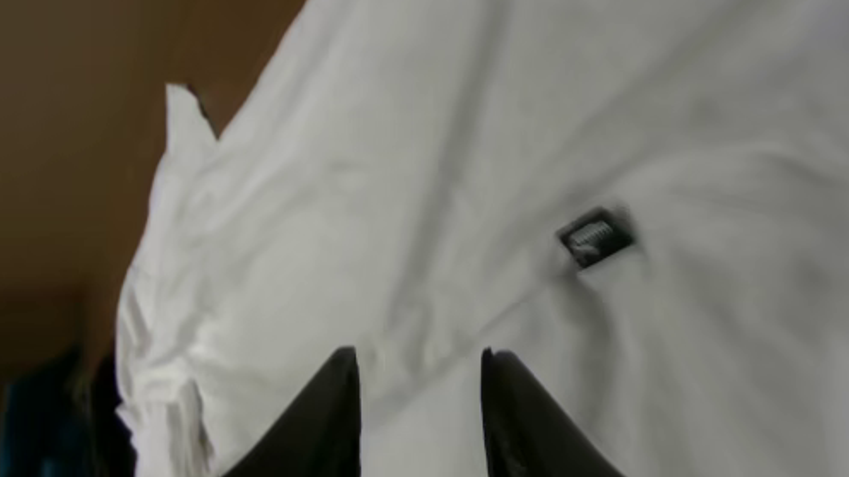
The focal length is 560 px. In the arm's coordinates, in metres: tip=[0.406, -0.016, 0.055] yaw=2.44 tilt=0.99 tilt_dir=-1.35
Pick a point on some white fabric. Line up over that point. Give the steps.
White fabric: at (593, 35)
Spot straight below the gripper: (651, 327)
Offset right in the picture ≈ -0.013 m
Offset up in the picture ≈ 0.081 m
Picture right, in the arm's axes = (cos(yaw), sin(yaw)) = (cos(2.44), sin(2.44)) = (-0.764, 0.645)
Picture up, in the arm's axes = (-sin(yaw), cos(yaw)) = (-0.645, -0.764)
Move = offset right · picture right + offset up · picture up = -0.013 · (-0.764, 0.645) + 0.081 · (-0.645, -0.764) = (-0.042, -0.070) m
New position = tip + move = (0.406, -0.016) + (-0.042, -0.070) = (0.364, -0.086) m
Distance to move = √((-0.042)² + (-0.070)²) = 0.082 m
Lined up before the move (within 0.02 m)? 0.082 ≥ 0.02, so no
